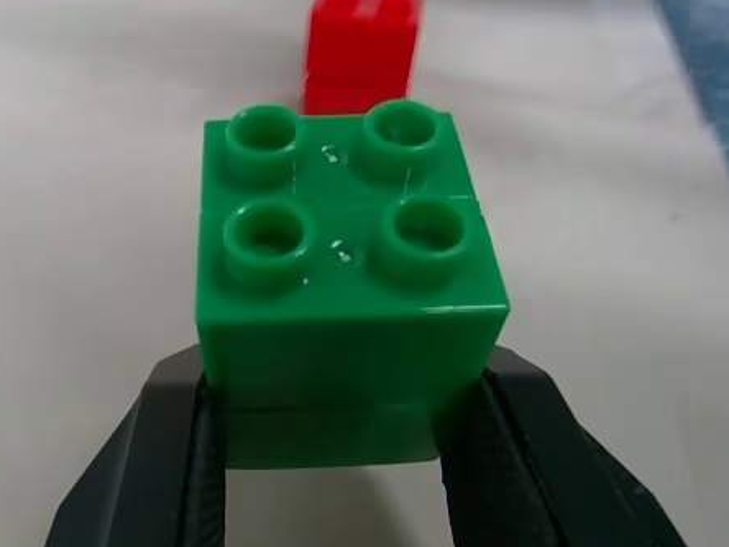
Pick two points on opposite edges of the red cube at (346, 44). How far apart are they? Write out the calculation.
Actual span: about 3.0 cm
Edge pixels: (307, 40), (414, 51)
Span in pixels = sqrt((414 - 307)^2 + (51 - 40)^2) = 108 px
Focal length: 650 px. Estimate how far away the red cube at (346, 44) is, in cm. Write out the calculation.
Depth = focal length * actual span / span in pixels = 650 * 3.0 / 108 = 18.1 cm
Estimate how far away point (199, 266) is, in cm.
7.6
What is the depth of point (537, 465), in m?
0.07
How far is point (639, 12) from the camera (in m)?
0.29
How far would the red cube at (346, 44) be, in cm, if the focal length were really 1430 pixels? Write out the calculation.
Depth = focal length * actual span / span in pixels = 1430 * 3.0 / 108 = 39.7 cm
